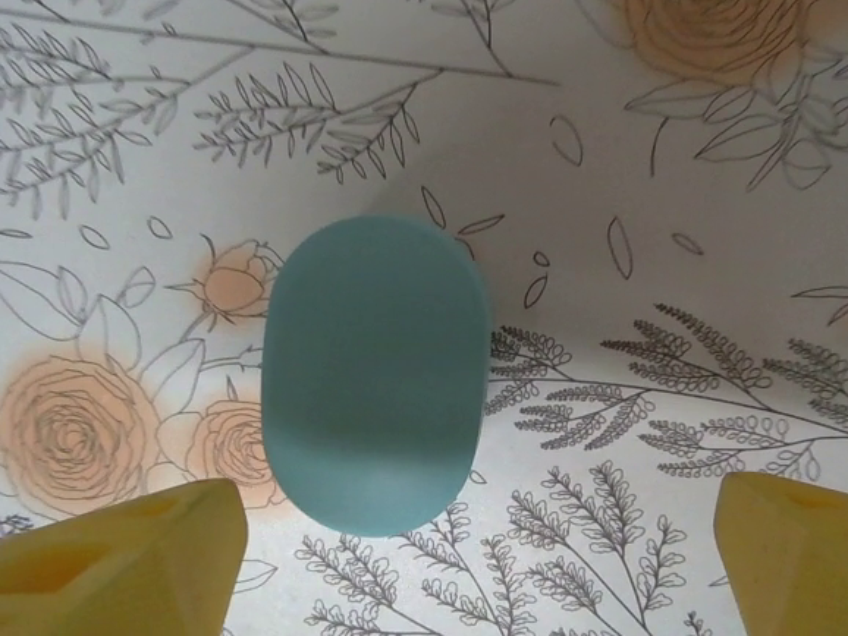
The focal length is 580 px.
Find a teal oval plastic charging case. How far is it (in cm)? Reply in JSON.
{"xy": [377, 374], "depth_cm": 9.4}
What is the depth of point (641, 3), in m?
0.11
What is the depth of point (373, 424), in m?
0.10
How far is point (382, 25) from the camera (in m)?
0.12
